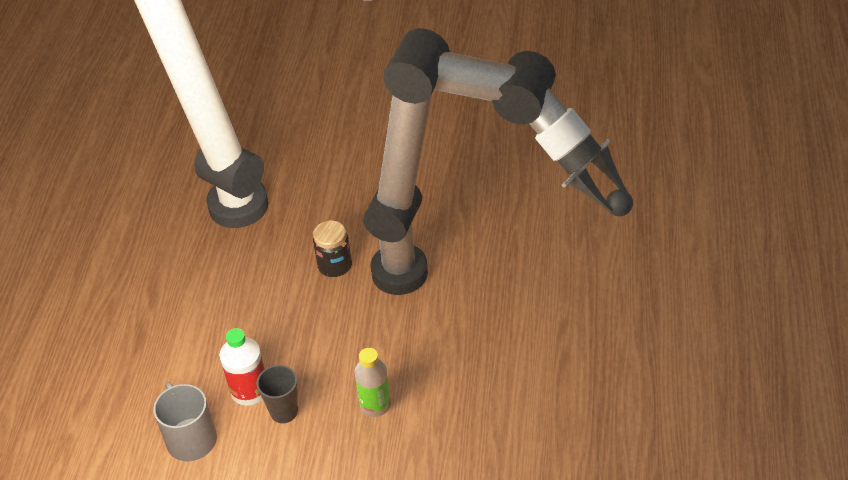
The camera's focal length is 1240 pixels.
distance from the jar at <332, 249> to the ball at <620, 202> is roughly fifty-six centimetres
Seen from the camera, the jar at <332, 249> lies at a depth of two hundred twenty-three centimetres.
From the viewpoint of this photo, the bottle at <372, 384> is two hundred one centimetres away.
